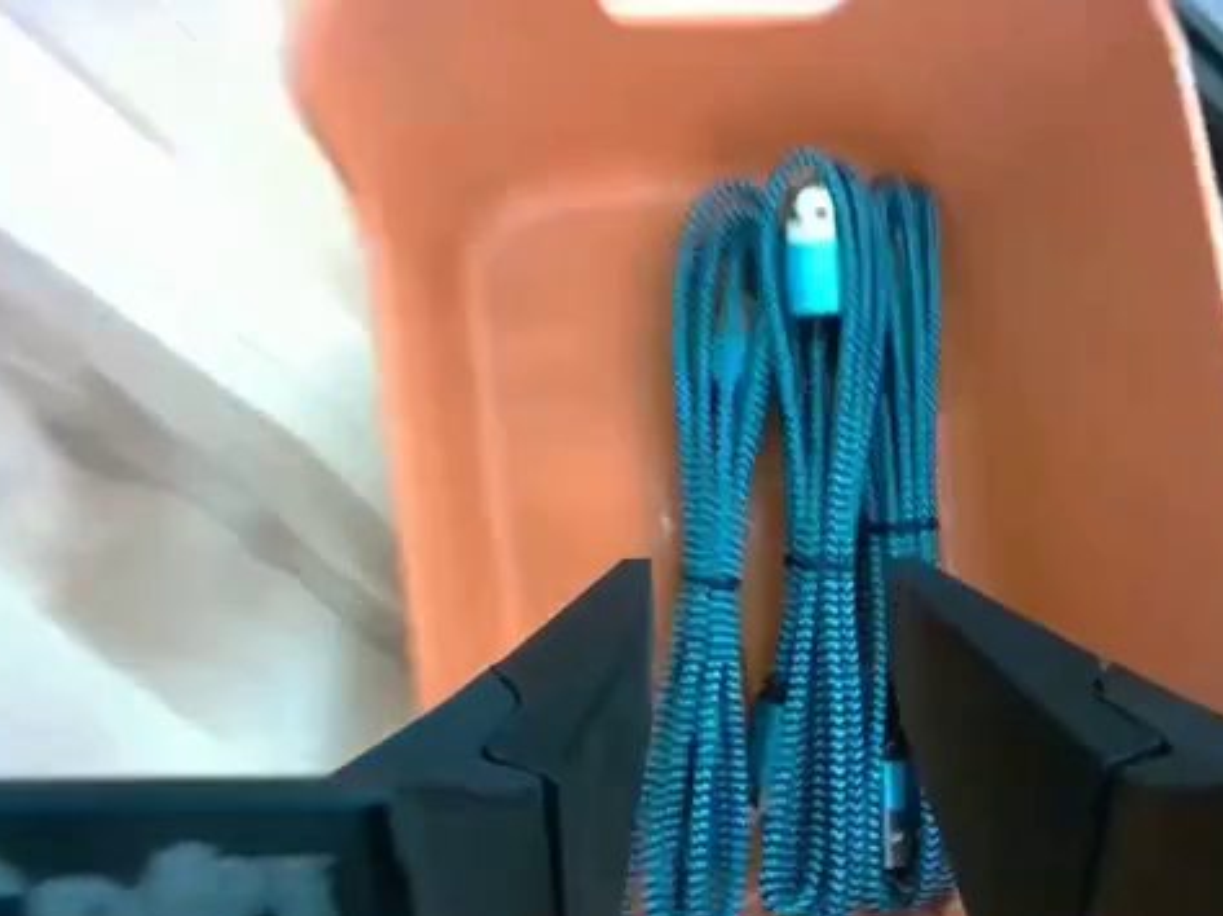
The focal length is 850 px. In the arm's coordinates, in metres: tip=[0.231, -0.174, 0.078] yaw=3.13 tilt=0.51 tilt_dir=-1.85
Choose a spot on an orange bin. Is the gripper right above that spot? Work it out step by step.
Orange bin: pixel (533, 125)
Where the gripper would land: (708, 592)
Error right in the picture ≈ -0.039 m
Error up in the picture ≈ 0.099 m
Picture right, in the arm's axes = (cos(yaw), sin(yaw)) = (cos(3.13), sin(3.13)) = (-1.000, 0.012)
Picture up, in the arm's axes = (-sin(yaw), cos(yaw)) = (-0.012, -1.000)
Move = error right * picture right + error up * picture up = -0.039 * (-1.000, 0.012) + 0.099 * (-0.012, -1.000) = (0.038, -0.099) m
Goal = tip + move = (0.231, -0.174) + (0.038, -0.099) = (0.269, -0.273) m
Distance to move = sqrt(0.038^2 + (-0.099)^2) = 0.106 m
Lined up (within 0.02 m)? 0.106 >= 0.02, so no
